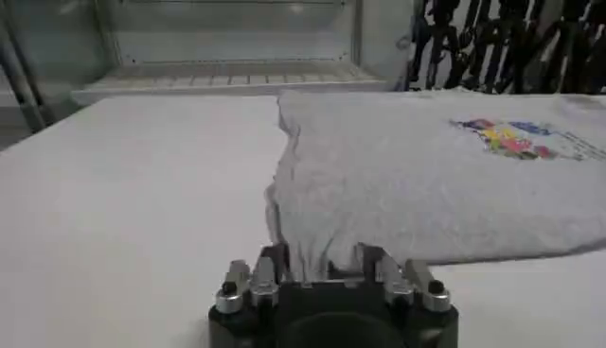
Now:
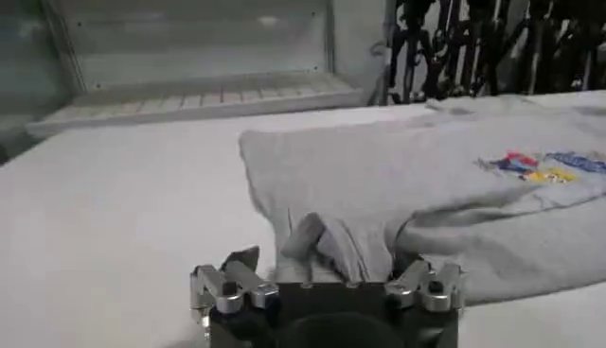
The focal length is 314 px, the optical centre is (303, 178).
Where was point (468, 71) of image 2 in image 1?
[493, 70]
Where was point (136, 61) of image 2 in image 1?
[170, 40]
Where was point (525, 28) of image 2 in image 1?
[558, 31]
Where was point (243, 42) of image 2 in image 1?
[273, 27]
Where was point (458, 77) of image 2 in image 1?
[483, 75]
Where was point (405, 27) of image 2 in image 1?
[433, 23]
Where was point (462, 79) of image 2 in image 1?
[487, 78]
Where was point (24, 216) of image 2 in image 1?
[84, 160]
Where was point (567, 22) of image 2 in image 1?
[602, 27]
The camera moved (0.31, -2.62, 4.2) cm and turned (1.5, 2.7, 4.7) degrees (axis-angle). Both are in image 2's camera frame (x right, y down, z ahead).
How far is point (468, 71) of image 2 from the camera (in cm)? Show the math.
Match in image 1: (493, 70)
Lens distortion: small
Without the rotation = (493, 70) rotated by (-1.5, -2.7, -4.7) degrees = (463, 68)
Disparity in x = 463 - 468 = -5 px, too small to triangulate
Estimated depth: about 118.4 cm
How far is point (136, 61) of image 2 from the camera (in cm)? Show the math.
Match in image 1: (170, 40)
Lens distortion: small
Without the rotation = (170, 40) rotated by (-1.5, -2.7, -4.7) degrees = (143, 59)
Disparity in x = 143 - 136 = 7 px, too small to triangulate
Estimated depth: about 110.5 cm
